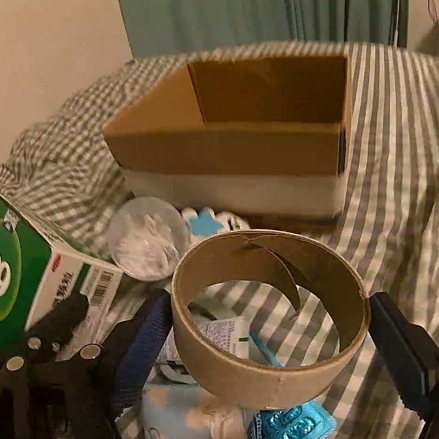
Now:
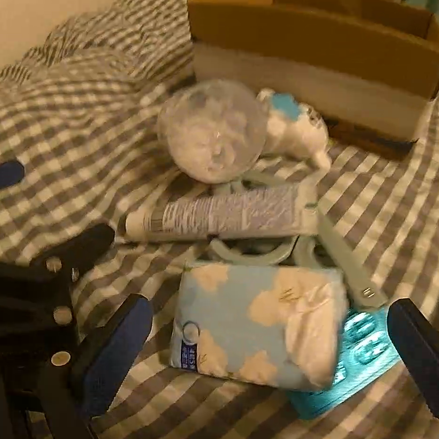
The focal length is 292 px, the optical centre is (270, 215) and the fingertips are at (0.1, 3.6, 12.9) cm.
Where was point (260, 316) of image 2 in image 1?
[193, 423]
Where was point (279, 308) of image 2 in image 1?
[204, 418]
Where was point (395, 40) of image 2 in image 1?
[293, 133]
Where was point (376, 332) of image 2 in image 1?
[303, 414]
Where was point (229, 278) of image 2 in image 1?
[169, 398]
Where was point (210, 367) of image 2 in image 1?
out of view
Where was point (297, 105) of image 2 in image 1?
[217, 219]
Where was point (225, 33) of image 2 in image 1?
[142, 161]
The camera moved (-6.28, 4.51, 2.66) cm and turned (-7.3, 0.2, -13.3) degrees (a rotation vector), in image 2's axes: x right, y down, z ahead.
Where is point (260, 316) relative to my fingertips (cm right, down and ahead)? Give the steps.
Match in image 1: (193, 423)
Lens distortion: too large to triangulate
Estimated depth: about 11.3 cm
Right of the camera: about -0.4 cm
Down from the camera: about 4.1 cm
Offset = (right, down, depth) - fingertips = (-0.4, 4.1, 11.3) - (0.1, 3.6, 12.9) = (-0.5, 0.5, -1.6) cm
Would closing now pinch that exact spot? yes
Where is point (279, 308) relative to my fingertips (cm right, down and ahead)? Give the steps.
Match in image 1: (204, 418)
Lens distortion: too large to triangulate
Estimated depth: about 11.3 cm
Right of the camera: about 0.3 cm
Down from the camera: about 3.8 cm
Offset = (right, down, depth) - fingertips = (0.3, 3.8, 11.3) - (0.1, 3.6, 12.9) = (0.2, 0.2, -1.6) cm
Would closing now pinch that exact spot? yes
